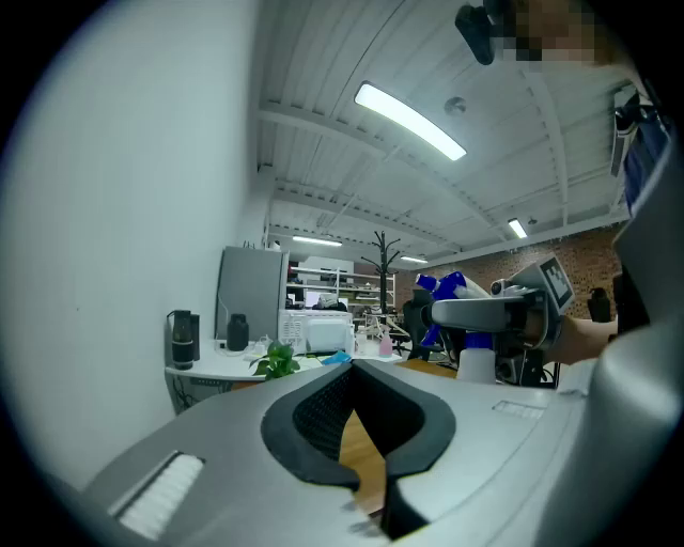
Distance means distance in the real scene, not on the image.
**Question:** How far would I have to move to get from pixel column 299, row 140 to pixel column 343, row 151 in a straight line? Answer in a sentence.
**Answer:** The vector from pixel column 299, row 140 to pixel column 343, row 151 has a length of 0.51 m.

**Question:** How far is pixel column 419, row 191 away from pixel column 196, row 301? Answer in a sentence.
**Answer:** In the real scene, pixel column 419, row 191 and pixel column 196, row 301 are separated by 2.77 m, point to point.

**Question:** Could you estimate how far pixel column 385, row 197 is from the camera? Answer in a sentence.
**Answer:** Seen from the camera, pixel column 385, row 197 lies at a depth of 2.34 m.

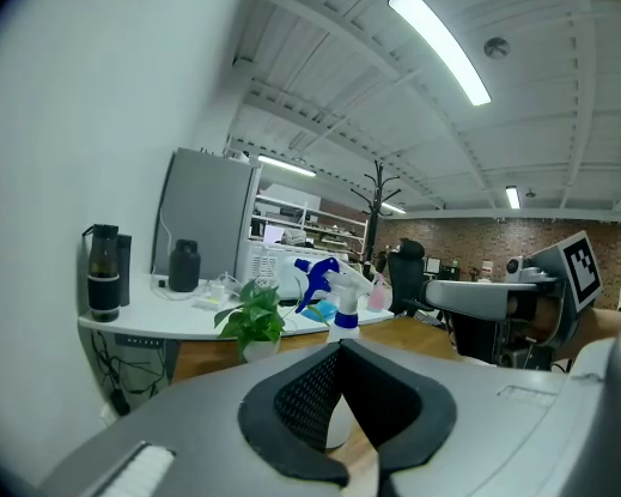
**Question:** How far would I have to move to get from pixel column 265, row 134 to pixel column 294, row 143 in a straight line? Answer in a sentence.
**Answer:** The vector from pixel column 265, row 134 to pixel column 294, row 143 has a length of 0.51 m.

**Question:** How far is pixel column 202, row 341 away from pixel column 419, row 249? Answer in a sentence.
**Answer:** In the real scene, pixel column 202, row 341 and pixel column 419, row 249 are separated by 1.48 m, point to point.

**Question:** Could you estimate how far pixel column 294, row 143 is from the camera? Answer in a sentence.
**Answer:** Seen from the camera, pixel column 294, row 143 lies at a depth of 2.74 m.

